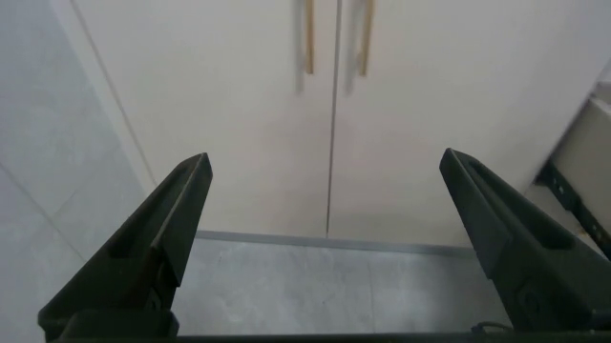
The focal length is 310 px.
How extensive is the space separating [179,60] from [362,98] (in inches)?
12.46

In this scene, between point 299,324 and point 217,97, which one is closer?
point 217,97

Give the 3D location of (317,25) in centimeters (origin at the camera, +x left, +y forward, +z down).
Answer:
(-2.1, 45.8, -23.1)

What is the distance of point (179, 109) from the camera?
569 mm

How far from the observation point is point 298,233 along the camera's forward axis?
0.78 meters

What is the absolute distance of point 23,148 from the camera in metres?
0.44

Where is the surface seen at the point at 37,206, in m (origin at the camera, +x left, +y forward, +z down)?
(0.410, 0.465, 0.043)

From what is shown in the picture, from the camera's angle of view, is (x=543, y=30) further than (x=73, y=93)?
No

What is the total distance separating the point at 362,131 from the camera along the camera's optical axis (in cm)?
57.1

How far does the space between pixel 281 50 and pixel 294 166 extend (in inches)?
9.29

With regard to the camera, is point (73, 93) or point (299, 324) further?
point (299, 324)

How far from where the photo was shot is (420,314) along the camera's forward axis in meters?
0.73

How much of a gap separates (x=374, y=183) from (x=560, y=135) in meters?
0.34

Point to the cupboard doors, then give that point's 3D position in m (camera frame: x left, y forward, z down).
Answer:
(285,113), at (0.032, 0.559, -0.117)

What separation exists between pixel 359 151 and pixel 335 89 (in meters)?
0.14

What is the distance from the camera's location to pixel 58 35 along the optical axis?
48.0 centimetres

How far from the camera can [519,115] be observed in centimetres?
52.6

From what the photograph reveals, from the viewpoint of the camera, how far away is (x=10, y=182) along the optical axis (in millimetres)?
424
